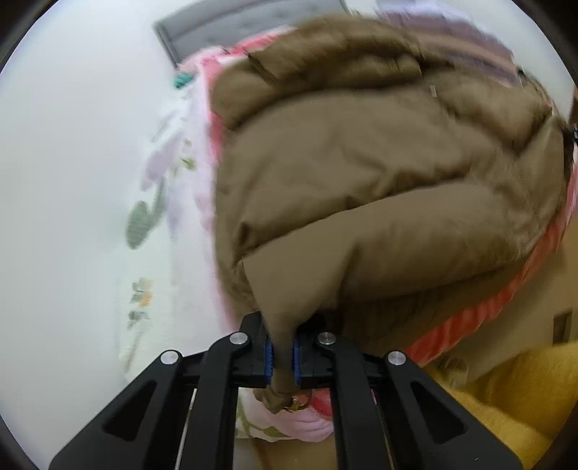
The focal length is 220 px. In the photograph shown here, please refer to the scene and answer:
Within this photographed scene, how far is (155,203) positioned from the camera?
39.6cm

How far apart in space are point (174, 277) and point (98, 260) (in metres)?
0.226

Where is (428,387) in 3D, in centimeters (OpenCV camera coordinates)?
(4.4, 4.4, 4.7)

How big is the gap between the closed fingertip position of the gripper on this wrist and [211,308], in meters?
0.102

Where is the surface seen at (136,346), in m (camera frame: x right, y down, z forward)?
(-0.213, 0.147, 0.240)

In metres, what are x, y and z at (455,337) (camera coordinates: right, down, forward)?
(0.157, 0.088, 0.148)

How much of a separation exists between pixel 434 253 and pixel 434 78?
0.342 m

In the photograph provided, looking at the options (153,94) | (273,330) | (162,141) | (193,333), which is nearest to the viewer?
(273,330)

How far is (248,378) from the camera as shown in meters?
0.063

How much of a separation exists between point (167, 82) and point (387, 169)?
1.513 metres

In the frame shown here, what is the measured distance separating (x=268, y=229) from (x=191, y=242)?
0.154 metres

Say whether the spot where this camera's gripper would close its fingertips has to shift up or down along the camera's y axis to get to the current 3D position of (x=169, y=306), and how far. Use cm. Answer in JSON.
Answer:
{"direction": "down", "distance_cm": 4.8}

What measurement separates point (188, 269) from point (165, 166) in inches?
14.74

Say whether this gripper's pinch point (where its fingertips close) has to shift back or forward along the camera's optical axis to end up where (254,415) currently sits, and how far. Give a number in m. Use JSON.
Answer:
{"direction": "forward", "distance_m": 0.033}

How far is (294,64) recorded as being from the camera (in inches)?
9.25

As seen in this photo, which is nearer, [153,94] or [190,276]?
[190,276]

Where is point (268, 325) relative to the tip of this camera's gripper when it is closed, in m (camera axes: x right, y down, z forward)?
(-0.006, -0.002, -0.047)

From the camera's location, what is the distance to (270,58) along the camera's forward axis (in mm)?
234

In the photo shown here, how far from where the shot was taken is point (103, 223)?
0.344m

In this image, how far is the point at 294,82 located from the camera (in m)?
0.251

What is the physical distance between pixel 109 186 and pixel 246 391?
0.514m

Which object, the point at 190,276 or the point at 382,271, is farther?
the point at 190,276

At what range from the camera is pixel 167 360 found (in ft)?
0.200

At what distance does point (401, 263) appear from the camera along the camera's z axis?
0.289ft

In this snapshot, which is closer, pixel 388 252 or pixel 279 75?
pixel 388 252

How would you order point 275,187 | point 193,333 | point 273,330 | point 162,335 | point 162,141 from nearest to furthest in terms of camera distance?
point 273,330 < point 275,187 < point 193,333 < point 162,335 < point 162,141

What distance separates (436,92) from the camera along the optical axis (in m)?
0.203
